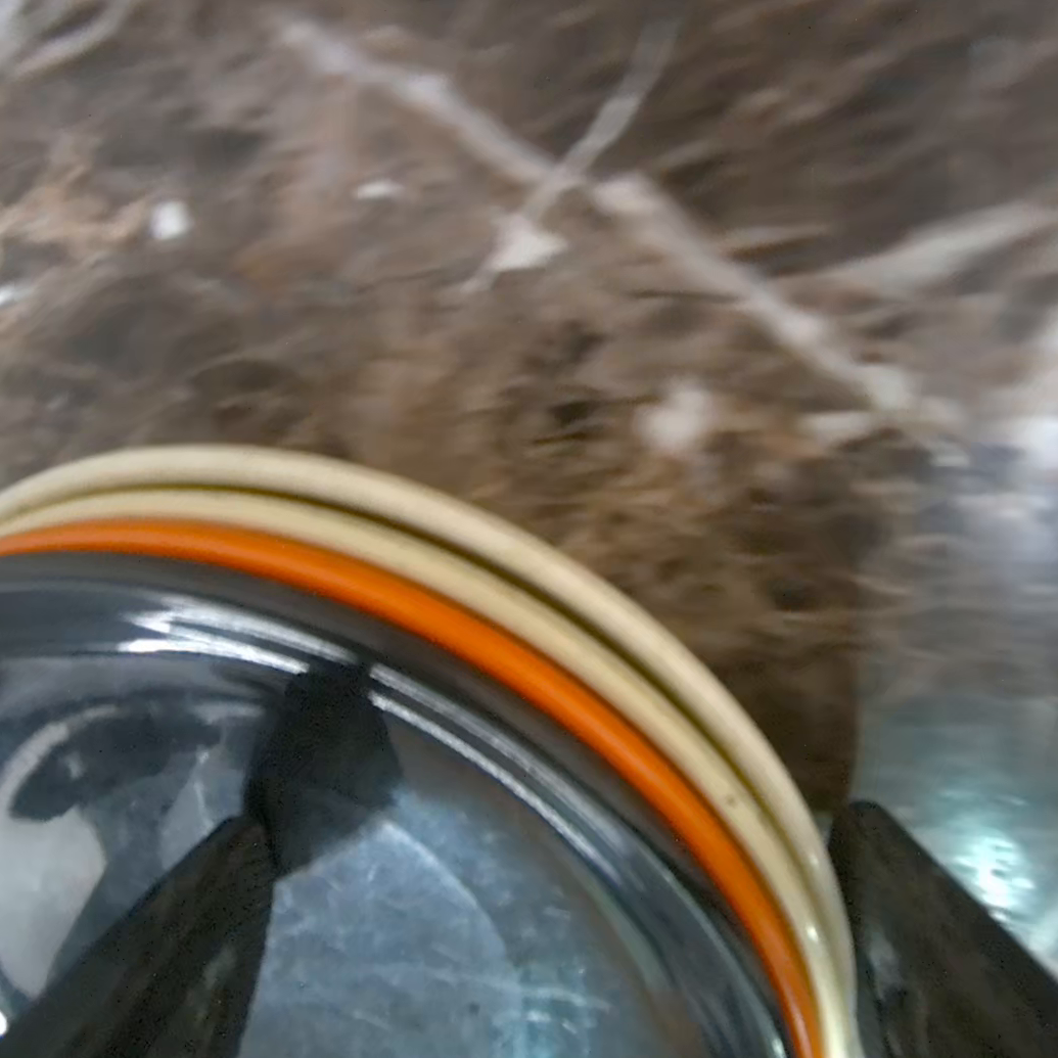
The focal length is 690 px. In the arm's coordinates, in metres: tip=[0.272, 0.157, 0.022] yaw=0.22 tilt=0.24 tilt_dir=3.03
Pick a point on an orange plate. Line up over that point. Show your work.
Orange plate: pixel (135, 537)
Going straight down, the gripper lands at: (566, 764)
Error right in the image: about -0.048 m
Error up in the image: about 0.043 m
Image right, in the arm's axes = (cos(yaw), sin(yaw)) = (cos(0.22), sin(0.22)) = (0.976, 0.218)
Image up, in the arm's axes = (-sin(yaw), cos(yaw)) = (-0.218, 0.976)
Move = error right * image right + error up * image up = -0.048 * (0.976, 0.218) + 0.043 * (-0.218, 0.976) = (-0.056, 0.032) m
New position = tip + move = (0.272, 0.157) + (-0.056, 0.032) = (0.216, 0.189) m
Distance to move = sqrt((-0.056)^2 + 0.032^2) = 0.064 m
Lined up before moving (within 0.02 m)? 0.064 >= 0.02, so no
